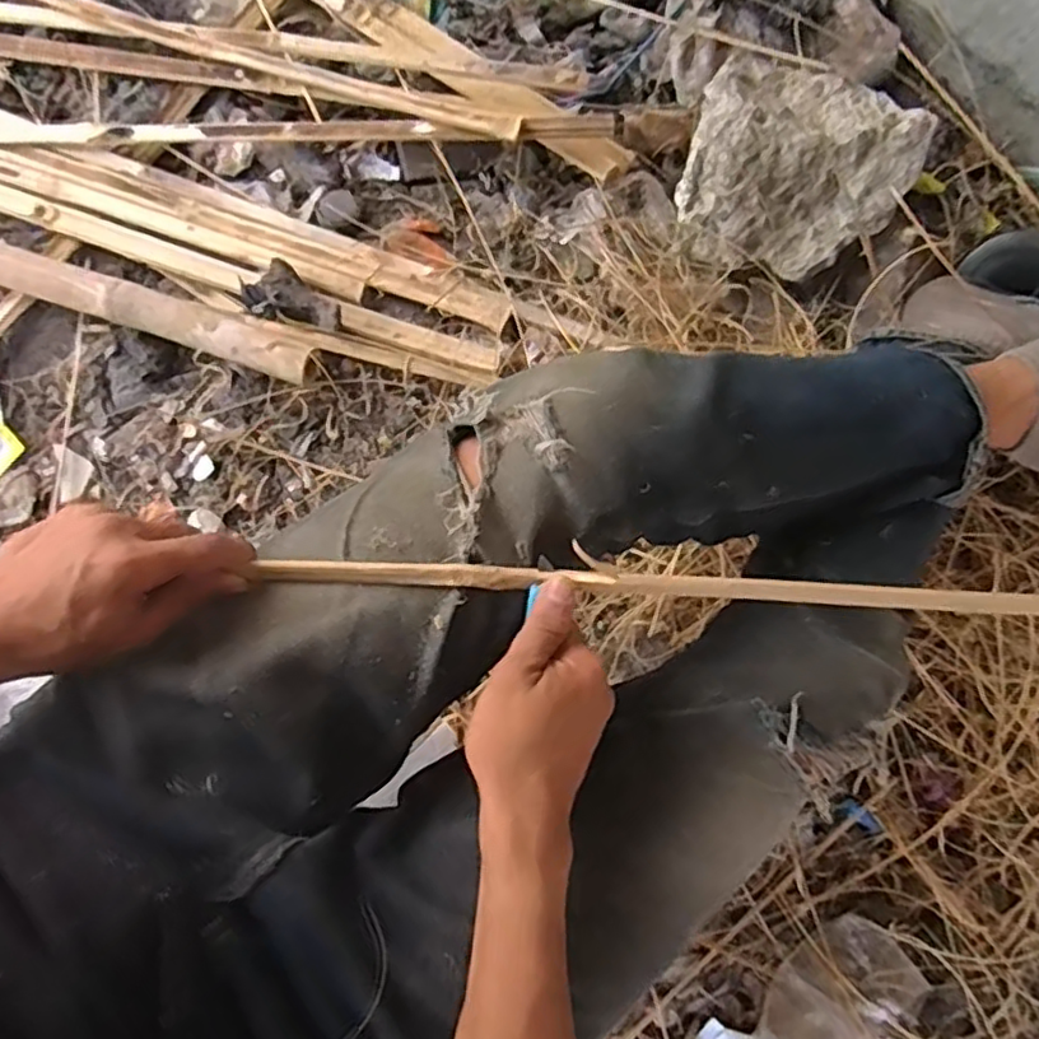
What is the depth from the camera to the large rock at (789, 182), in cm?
76.4
